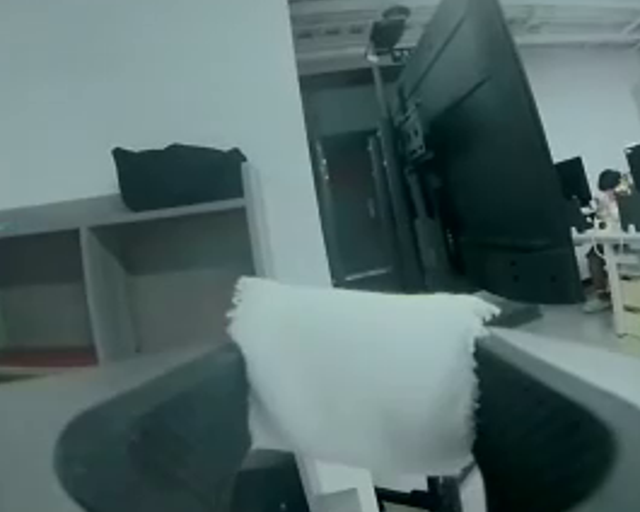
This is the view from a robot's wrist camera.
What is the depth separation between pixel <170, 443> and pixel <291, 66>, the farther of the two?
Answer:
About 0.55 m
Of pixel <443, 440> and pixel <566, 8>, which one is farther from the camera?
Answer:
Pixel <566, 8>
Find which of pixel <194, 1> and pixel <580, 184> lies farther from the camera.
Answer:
Pixel <580, 184>
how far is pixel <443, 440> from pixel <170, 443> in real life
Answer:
About 0.07 m
